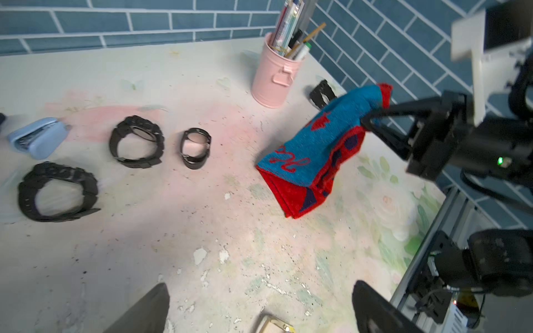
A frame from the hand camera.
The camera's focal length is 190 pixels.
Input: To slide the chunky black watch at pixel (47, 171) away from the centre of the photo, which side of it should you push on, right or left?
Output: right
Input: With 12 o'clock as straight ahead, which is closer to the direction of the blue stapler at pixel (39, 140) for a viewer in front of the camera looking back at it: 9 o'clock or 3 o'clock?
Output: 3 o'clock
